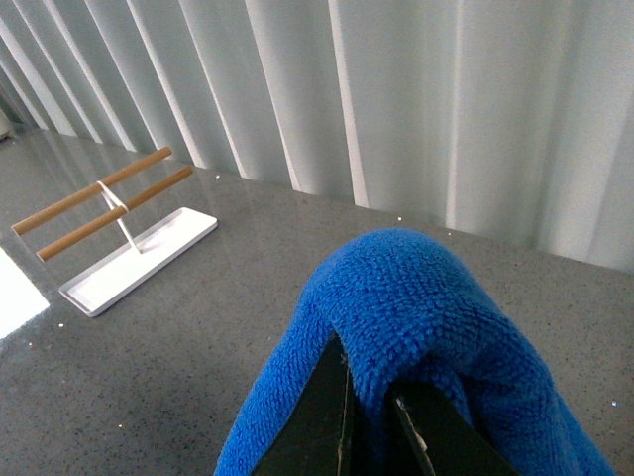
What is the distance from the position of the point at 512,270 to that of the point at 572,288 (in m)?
0.064

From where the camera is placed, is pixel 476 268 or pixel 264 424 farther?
pixel 476 268

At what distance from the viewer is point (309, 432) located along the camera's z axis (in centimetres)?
6.2

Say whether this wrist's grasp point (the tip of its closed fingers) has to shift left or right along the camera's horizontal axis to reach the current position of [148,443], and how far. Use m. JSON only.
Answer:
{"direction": "left", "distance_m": 0.173}

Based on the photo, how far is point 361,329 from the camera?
0.078 metres

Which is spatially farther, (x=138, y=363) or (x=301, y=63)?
(x=301, y=63)

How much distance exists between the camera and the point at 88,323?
540 millimetres

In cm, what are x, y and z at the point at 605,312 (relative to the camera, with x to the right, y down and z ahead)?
(30.0, 7.3, 40.6)

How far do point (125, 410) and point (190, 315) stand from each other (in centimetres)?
13.5

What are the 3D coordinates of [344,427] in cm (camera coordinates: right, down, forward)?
(0.4, 3.0, 6.4)

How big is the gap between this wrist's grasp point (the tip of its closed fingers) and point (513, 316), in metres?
0.385

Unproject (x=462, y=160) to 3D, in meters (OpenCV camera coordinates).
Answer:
(0.183, -0.105, 0.497)

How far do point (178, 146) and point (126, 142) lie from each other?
0.248 metres

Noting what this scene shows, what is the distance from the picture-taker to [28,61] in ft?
3.585

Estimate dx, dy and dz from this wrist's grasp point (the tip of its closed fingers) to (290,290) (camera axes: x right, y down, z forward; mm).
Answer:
(-43, 40, 420)

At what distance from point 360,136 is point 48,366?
510 mm

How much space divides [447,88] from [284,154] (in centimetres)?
32.8

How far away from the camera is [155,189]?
1.942 feet

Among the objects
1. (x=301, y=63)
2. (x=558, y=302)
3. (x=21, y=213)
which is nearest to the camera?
(x=558, y=302)

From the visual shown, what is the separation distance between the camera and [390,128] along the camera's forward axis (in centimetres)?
54.6

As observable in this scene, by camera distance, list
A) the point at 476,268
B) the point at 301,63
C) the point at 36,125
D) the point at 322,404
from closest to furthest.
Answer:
the point at 322,404 → the point at 476,268 → the point at 301,63 → the point at 36,125

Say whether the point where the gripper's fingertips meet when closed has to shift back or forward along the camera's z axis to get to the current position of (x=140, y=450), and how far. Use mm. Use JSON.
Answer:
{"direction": "forward", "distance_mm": 276}

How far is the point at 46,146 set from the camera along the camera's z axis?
126.1 centimetres

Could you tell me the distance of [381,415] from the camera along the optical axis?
0.073m

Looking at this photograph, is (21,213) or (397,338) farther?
(21,213)

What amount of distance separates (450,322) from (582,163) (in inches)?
17.15

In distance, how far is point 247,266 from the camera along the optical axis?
57.9cm
